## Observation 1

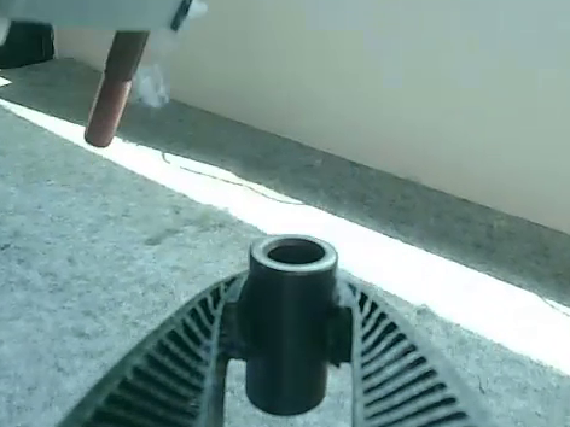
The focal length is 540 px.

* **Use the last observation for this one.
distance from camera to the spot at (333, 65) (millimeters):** 522
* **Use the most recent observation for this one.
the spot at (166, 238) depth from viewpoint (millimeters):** 400
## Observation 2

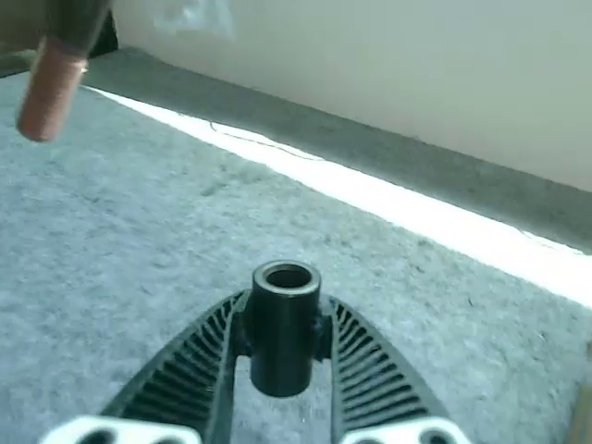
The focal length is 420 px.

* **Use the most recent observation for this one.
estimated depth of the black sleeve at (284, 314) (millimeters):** 108
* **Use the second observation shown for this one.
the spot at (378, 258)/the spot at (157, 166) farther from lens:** spot at (157, 166)
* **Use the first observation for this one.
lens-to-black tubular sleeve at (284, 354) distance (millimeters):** 115
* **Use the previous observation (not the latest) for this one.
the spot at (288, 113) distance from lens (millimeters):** 577
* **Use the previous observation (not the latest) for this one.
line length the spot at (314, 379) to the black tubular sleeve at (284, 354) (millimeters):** 10
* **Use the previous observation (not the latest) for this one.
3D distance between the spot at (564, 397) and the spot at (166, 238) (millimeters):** 273
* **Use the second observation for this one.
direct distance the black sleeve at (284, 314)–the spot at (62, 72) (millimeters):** 76
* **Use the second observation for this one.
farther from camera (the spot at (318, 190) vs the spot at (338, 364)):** spot at (318, 190)
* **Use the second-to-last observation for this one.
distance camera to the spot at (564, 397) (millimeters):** 295
